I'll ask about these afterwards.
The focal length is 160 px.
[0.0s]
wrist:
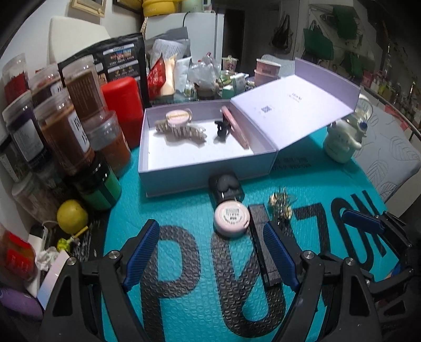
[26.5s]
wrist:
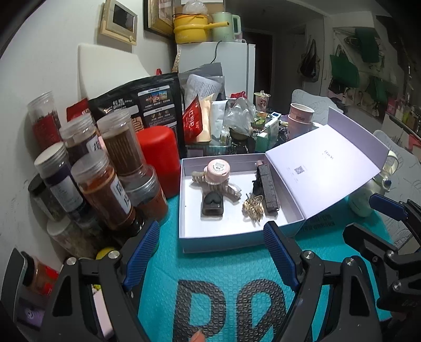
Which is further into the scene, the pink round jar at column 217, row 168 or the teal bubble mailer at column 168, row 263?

pink round jar

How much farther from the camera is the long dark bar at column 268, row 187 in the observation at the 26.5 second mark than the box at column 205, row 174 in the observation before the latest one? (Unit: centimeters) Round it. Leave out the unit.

10

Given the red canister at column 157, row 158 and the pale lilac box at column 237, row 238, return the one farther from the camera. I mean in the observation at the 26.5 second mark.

red canister

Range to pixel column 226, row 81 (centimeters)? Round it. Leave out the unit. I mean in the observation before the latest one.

53

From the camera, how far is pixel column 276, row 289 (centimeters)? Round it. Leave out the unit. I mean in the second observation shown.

21

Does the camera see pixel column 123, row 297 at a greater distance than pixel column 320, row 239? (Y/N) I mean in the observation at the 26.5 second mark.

N

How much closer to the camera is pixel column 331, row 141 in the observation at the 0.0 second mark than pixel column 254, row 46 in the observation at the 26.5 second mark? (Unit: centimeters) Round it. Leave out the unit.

44

